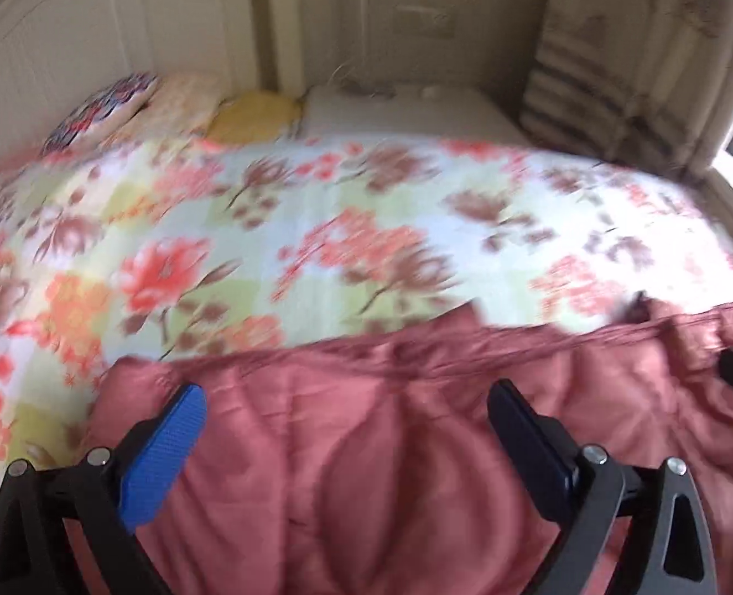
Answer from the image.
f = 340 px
greater camera distance (pixel <515, 444>, pixel <499, 177>): pixel <499, 177>
pixel <595, 301> depth from viewpoint (centimeters): 22.0
pixel <382, 18> depth (centimeters): 70.2
